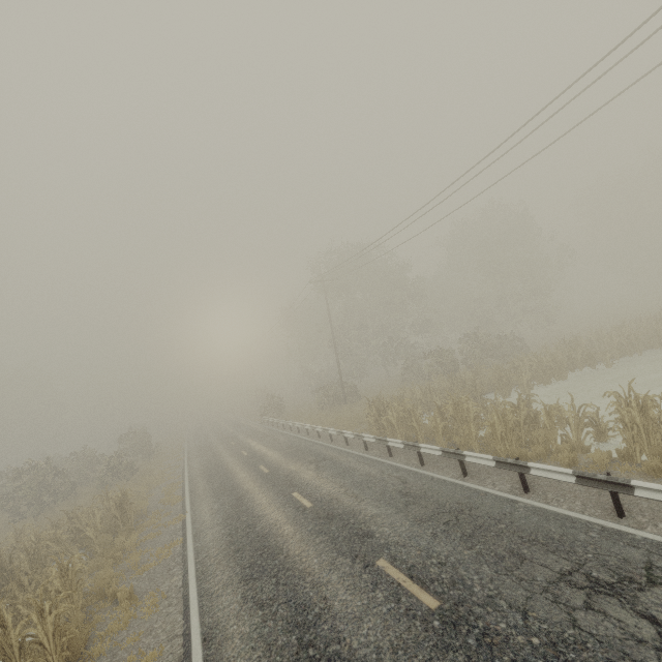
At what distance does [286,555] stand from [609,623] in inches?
250

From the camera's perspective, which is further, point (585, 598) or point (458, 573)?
point (458, 573)

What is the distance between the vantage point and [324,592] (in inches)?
256

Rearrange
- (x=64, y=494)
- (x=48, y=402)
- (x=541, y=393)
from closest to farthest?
1. (x=541, y=393)
2. (x=64, y=494)
3. (x=48, y=402)

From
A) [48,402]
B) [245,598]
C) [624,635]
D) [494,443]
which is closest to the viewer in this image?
[624,635]

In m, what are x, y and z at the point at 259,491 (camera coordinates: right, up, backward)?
(-2.92, -6.53, -13.43)

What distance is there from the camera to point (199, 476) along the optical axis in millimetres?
19438

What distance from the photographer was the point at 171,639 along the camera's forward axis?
6.80 m

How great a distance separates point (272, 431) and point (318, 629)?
2254 cm

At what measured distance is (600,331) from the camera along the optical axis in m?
20.8

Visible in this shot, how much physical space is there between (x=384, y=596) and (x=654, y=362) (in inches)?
807

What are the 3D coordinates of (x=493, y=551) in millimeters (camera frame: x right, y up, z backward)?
(3078, -4173, -6254)

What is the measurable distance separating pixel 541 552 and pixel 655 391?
1372 cm

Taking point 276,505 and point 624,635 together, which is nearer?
point 624,635

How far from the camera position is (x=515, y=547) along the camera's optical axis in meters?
6.22

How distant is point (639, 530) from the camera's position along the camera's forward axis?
591 cm

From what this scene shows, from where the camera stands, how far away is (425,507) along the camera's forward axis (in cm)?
858

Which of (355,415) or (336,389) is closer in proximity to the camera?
(355,415)

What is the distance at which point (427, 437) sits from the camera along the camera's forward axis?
1498 cm

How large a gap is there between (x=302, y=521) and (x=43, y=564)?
9.77m
